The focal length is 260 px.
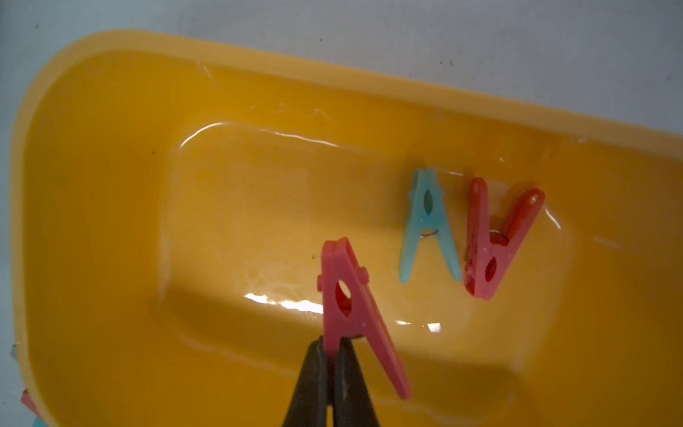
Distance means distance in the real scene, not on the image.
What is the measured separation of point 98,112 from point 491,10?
17.6 centimetres

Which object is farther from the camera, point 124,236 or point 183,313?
point 183,313

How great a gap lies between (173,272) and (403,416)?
0.161 meters

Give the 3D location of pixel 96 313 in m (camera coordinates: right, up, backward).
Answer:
(-0.115, -0.044, -0.117)

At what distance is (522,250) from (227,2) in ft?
0.652

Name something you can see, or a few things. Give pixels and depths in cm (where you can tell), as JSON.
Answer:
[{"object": "storage box", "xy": [93, 178], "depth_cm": 10.4}, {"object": "red clothespin", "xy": [351, 296]}]

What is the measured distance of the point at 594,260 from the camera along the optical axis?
5.07 inches

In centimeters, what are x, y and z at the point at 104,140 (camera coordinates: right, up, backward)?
(-9.8, 2.8, -10.2)

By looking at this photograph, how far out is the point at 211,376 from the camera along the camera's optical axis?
0.464 feet

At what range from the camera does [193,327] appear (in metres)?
0.158

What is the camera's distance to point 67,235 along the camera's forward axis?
0.331ft

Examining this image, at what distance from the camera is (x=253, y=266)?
0.152 meters

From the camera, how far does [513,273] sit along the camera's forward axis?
0.141 metres

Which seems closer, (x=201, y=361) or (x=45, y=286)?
(x=45, y=286)

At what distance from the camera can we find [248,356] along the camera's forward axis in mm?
159

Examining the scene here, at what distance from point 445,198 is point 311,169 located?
0.073 m

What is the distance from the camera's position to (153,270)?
0.150 m

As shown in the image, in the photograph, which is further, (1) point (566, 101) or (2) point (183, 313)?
(2) point (183, 313)
